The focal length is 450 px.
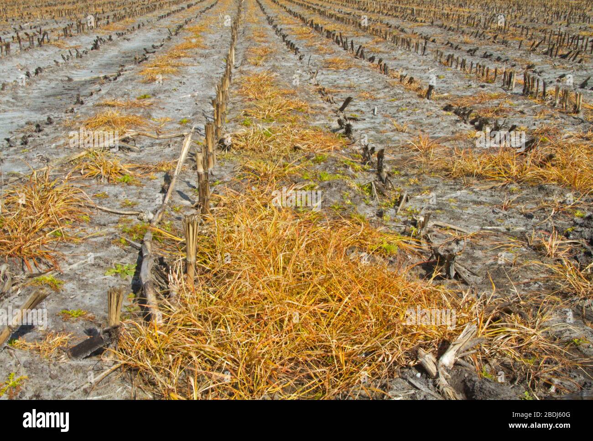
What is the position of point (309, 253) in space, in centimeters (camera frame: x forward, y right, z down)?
(436, 13, 32)

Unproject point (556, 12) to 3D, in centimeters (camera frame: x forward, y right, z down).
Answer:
(2498, 1449, -1157)

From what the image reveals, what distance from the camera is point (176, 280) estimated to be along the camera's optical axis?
12.8 feet

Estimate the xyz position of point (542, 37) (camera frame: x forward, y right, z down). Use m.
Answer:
(18.66, 10.21, -7.60)

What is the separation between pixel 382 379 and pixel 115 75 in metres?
11.6

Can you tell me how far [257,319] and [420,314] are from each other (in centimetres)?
134

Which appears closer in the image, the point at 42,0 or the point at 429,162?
the point at 429,162

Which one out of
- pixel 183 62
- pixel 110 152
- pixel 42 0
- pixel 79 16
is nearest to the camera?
pixel 110 152

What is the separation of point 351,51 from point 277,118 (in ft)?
29.3

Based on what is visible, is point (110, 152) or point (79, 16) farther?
point (79, 16)

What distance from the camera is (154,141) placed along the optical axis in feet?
24.8

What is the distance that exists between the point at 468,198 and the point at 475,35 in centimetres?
1620

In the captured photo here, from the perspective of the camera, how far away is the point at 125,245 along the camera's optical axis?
4746mm

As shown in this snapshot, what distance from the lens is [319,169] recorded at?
21.7 feet

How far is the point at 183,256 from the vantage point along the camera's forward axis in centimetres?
443

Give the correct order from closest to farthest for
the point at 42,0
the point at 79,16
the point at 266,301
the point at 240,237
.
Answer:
1. the point at 266,301
2. the point at 240,237
3. the point at 79,16
4. the point at 42,0

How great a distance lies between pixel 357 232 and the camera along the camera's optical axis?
4.89 meters

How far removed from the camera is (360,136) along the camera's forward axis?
320 inches

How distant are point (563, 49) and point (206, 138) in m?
15.1

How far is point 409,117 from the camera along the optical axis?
358 inches

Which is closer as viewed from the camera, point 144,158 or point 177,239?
point 177,239

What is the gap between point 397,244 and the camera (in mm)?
4832

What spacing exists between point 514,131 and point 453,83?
426cm
